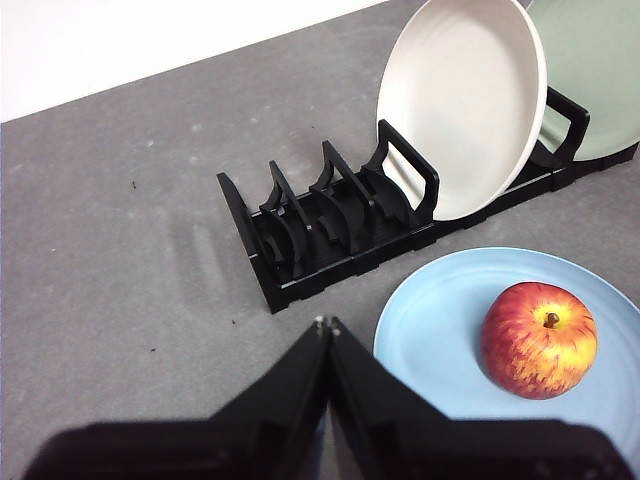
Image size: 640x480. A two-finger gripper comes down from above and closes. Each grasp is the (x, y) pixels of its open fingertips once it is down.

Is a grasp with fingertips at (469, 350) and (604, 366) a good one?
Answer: Yes

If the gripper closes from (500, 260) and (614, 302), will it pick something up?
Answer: No

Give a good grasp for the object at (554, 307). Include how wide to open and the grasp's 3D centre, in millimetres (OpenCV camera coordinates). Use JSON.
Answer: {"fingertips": [[473, 317], [603, 371]], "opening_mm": 90, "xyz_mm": [149, 74, 329]}

